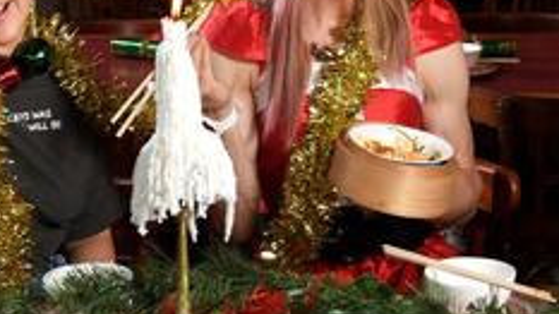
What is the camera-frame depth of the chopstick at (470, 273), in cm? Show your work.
Opposite edges: (383, 249), (557, 301)
Real size parallel to the image plane: about 22.2 cm
Size in pixels = sqrt((557 - 383)^2 + (301 - 249)^2) = 182 px
Focal length: about 1200 px
Distance from the camera = focal length * real size / size in pixels = 1200 * 22.2 / 182 = 146.4 cm
